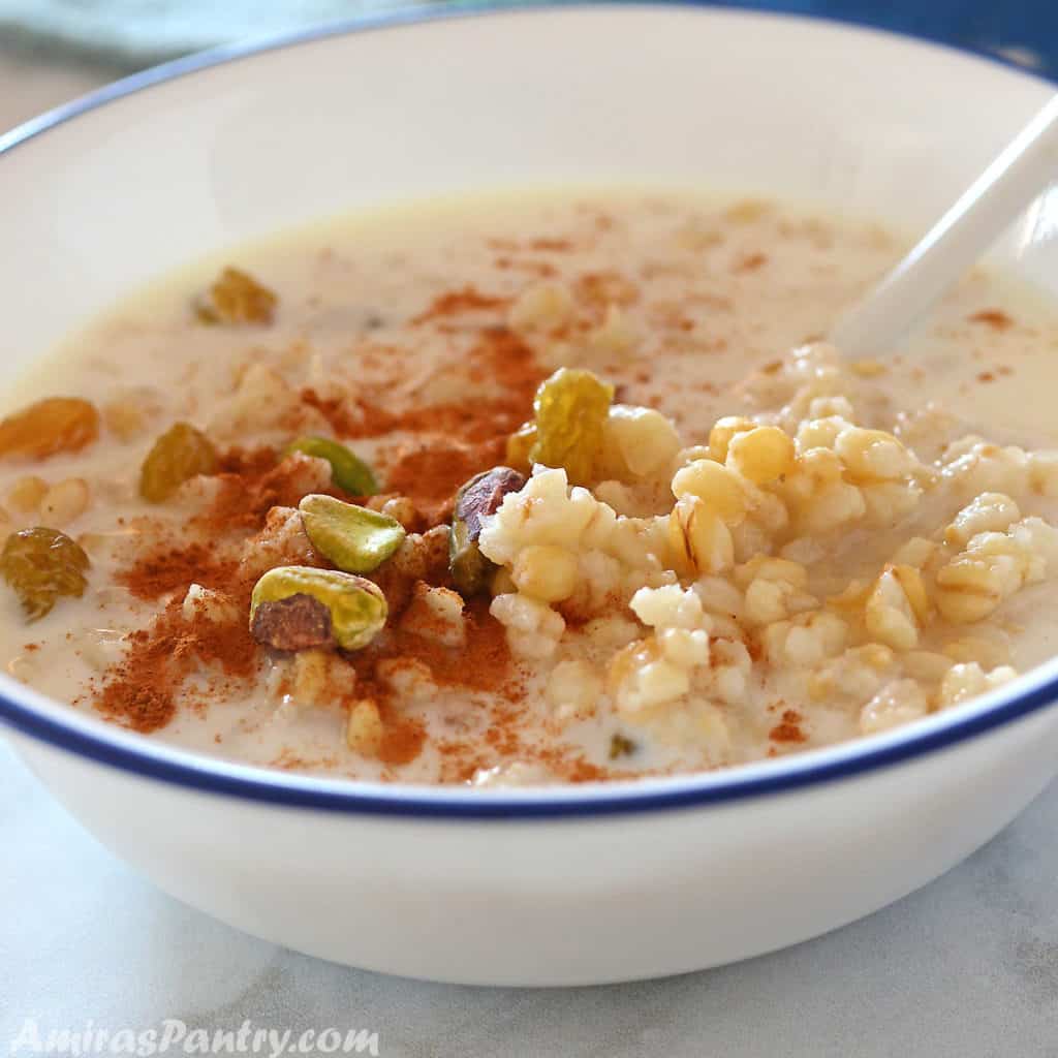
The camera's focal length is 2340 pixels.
- Could you estimate how far the raisin located at (570, 423) is from the camera?
- 29.0 cm
- Camera-to-pistachio located at (315, 610) range?
- 26.1 cm
- the depth at point (162, 104)?
- 36.6 cm
- Going by depth from the camera, is point (1052, 386) the nearer one relative to point (76, 868)? (Y/N)
- N
- please estimate depth for point (82, 114)
- 35.6 cm
- How far do you reckon the raisin located at (570, 423) is from the pistachio located at (315, 610)?
- 4.7 cm
- Calculate the distance from point (162, 104) to point (1052, 386).
- 14.4 cm
- How long would a straight line from point (82, 114) to point (76, 868) be?
- 13.5 cm
